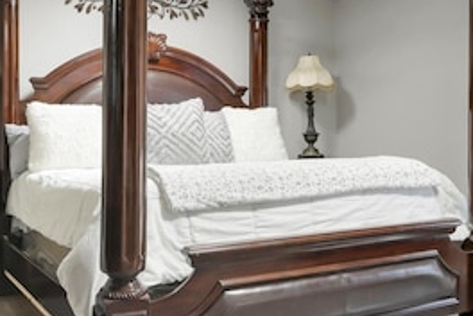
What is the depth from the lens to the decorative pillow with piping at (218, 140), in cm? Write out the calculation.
Opposite edges: (217, 110), (220, 163)
Actual span parallel to the image plane ≈ 36.0 cm
Span in pixels = √((220 − 217)² + (163 − 110)²) = 53 px
Focal length ≈ 640 px
Depth = focal length × actual span / span in pixels = 640 × 36.0 / 53 = 434.7 cm
